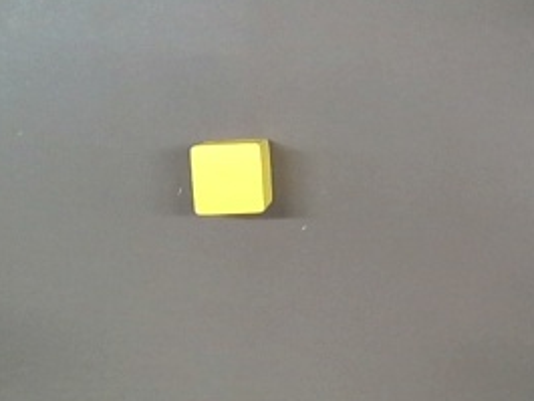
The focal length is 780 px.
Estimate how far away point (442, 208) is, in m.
0.594
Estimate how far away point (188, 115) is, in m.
0.591
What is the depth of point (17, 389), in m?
0.620
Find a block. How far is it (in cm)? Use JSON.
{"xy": [230, 170], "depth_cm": 54.1}
